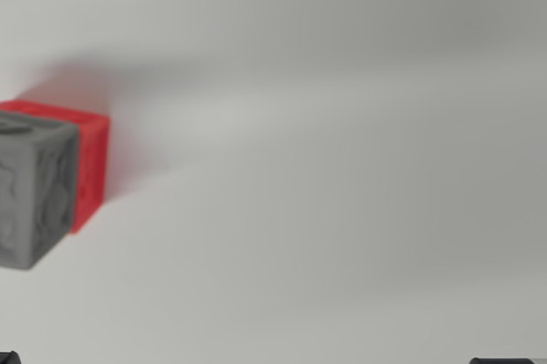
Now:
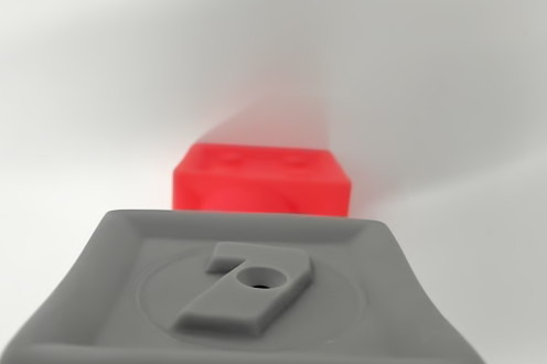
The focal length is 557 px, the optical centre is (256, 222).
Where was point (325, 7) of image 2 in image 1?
[106, 17]
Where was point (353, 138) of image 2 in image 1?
[125, 109]
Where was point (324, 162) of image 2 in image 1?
[93, 121]
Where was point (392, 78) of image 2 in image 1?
[151, 71]
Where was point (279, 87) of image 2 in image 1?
[74, 68]
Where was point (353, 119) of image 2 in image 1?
[125, 96]
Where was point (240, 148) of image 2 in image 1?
[44, 106]
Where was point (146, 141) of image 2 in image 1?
out of view
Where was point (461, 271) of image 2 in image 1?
[201, 213]
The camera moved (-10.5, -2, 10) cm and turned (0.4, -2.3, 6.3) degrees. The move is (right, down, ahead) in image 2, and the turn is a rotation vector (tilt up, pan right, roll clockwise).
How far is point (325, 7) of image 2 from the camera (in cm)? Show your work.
In image 1: (106, 17)
Lens distortion: small
With the camera's turn undone = (106, 17) rotated by (-0.4, 2.3, -6.3) degrees = (109, 40)
Shift in x = 109 - 325 = -216 px
Pixels from centre = 109 - 256 = -147 px
Depth = (focal length × move right - pixels from centre × move ahead) / shift = (557 × (-10.5) - (-147) × 10) / (-216) = (-5848.5 - (-1470)) / (-216) = -4378.5 / (-216) = 20.3 cm
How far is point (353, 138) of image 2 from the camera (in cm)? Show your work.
In image 1: (125, 109)
Lens distortion: small
With the camera's turn undone = (125, 109) rotated by (-0.4, 2.3, -6.3) degrees = (137, 128)
Shift in x = 137 - 353 = -216 px
Pixels from centre = 137 - 256 = -119 px
Depth = (focal length × move right - pixels from centre × move ahead) / shift = (557 × (-10.5) - (-119) × 10) / (-216) = (-5848.5 - (-1190)) / (-216) = -4658.5 / (-216) = 21.6 cm
